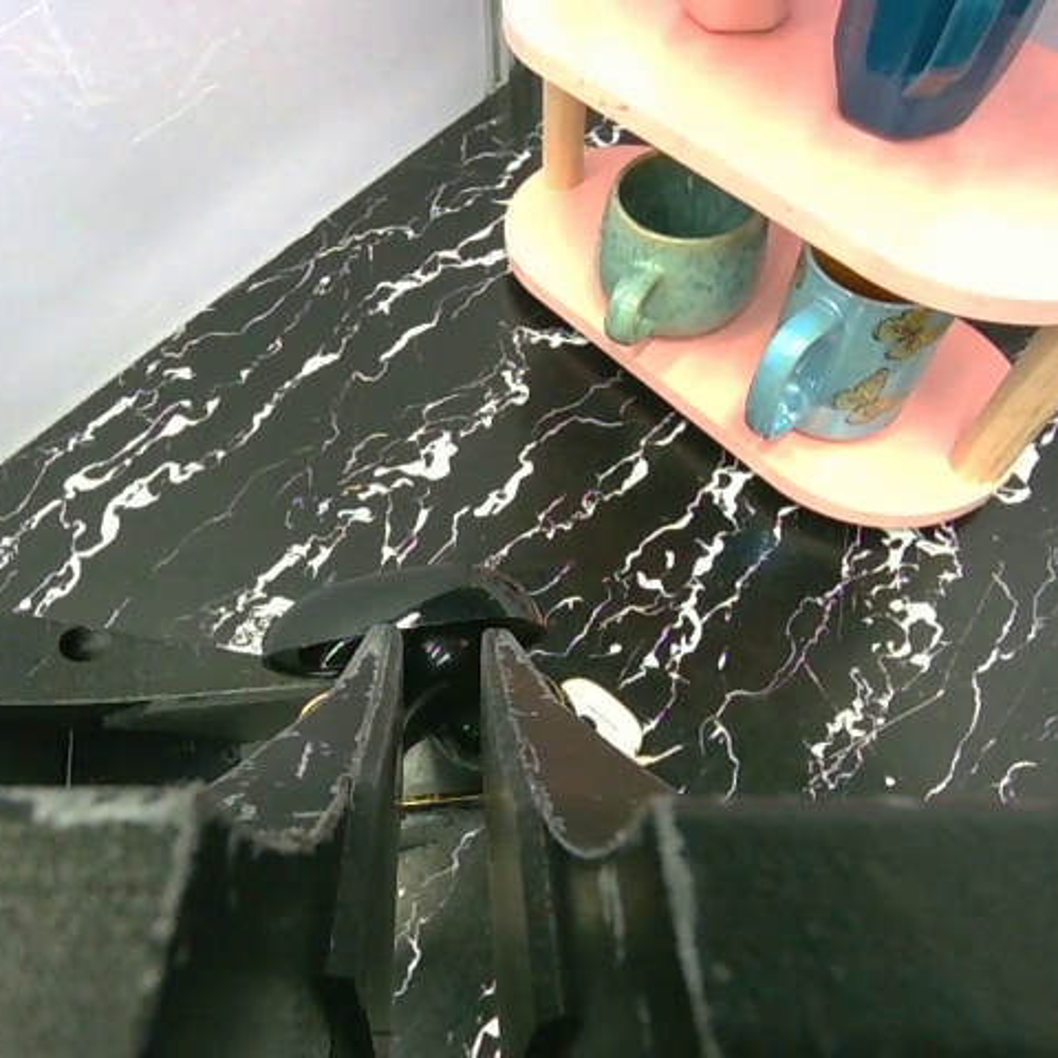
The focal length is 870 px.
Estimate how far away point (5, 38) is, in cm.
49.5
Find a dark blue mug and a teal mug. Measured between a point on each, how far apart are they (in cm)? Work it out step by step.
Dark blue mug: pixel (920, 65), depth ≈ 35.7 cm
Teal mug: pixel (679, 243), depth ≈ 49.2 cm
Gap across the image ≈ 7.2 cm
Depth gap = 49.2 − 35.7 = 13.5 cm
Total distance = √(gap across the image² + depth gap²) = √(7.2² + 13.5²) = 15.3 cm
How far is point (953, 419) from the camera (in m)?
0.515
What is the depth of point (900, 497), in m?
0.496
